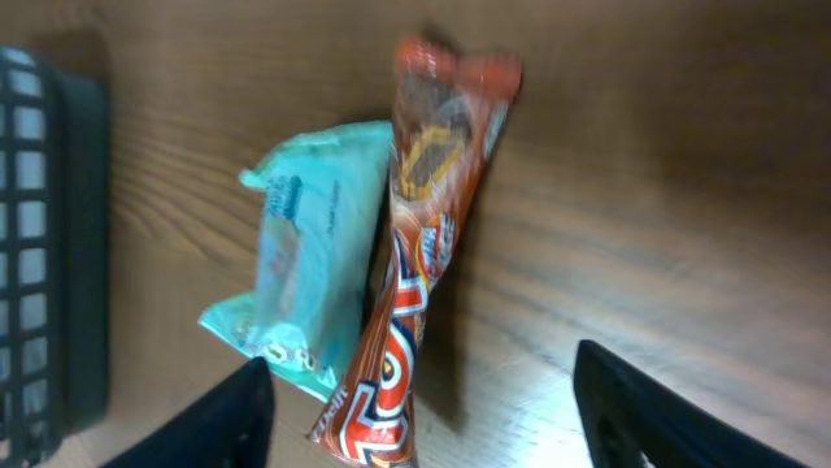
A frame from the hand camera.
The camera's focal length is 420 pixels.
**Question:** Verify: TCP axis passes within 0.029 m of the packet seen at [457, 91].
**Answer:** no

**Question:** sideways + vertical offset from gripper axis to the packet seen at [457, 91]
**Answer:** Move 1.7 cm to the right and 5.3 cm up.

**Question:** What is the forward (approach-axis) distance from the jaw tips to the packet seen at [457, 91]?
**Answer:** 9.4 cm or so.

